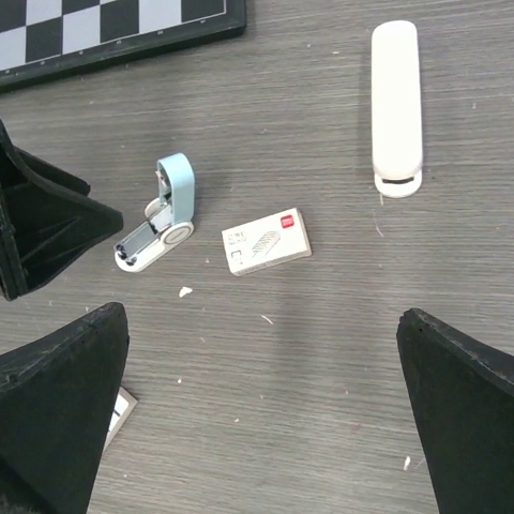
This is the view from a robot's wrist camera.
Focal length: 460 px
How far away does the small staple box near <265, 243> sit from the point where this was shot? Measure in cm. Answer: Approximately 30.5 centimetres.
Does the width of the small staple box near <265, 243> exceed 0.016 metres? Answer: Yes.
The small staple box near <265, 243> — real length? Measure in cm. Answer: Approximately 5.5 centimetres.
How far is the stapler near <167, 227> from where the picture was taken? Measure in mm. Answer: Approximately 321 millimetres.
